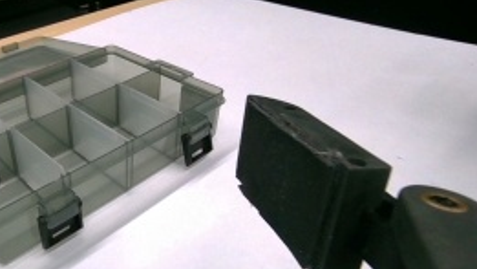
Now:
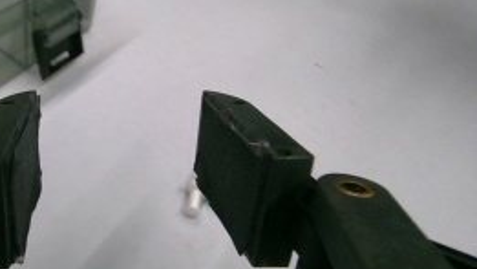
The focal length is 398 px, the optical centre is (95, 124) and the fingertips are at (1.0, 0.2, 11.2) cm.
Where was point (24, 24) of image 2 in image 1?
[176, 130]
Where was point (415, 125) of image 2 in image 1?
out of view
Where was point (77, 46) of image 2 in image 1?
[208, 145]
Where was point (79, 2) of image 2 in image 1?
[209, 117]
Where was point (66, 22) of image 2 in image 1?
[202, 129]
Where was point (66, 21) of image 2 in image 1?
[202, 128]
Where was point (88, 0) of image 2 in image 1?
[213, 116]
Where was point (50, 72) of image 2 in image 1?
[191, 161]
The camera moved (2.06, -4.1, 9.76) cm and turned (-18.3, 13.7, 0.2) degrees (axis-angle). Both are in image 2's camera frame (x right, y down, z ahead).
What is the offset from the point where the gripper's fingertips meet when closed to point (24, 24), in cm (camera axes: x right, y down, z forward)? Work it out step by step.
In image 1: (176, 130)
Lens distortion: small
With the camera's turn undone = (176, 130) rotated by (18.3, -13.7, -0.2) degrees = (80, -1)
Disparity in x = 80 − 24 = 56 px
Pixels from centre = 80 − 95 = -15 px
Depth = (focal length × move right − pixels from centre × move ahead) / disparity = (398 × 2.06 − (-15) × 9.76) / 56 = (819.88 − (-146.4)) / 56 = 966.28 / 56 = 17.3 cm
Right of the camera = (x − centre x) × depth / focal length = (24 − 95) × 17.3 / 398 = -3.1 cm
Down from the camera = (y − centre y) × depth / focal length = (24 − 124) × 17.3 / 398 = -4.3 cm
Offset = (right, down, depth) − fingertips = (-3.1, -4.3, 17.3) − (1.0, 0.2, 11.2) = (-4.1, -4.5, 6.1) cm
Between the fingers? no
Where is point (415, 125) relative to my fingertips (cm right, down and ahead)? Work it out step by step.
In image 1: out of view, so can't triangulate
Depth ≈ 20.4 cm
Right of the camera ≈ 16.6 cm
Down from the camera ≈ 0.0 cm
Offset = (right, down, depth) − fingertips = (16.6, 0.0, 20.4) − (1.0, 0.2, 11.2) = (15.6, -0.2, 9.2) cm
Between the fingers? no
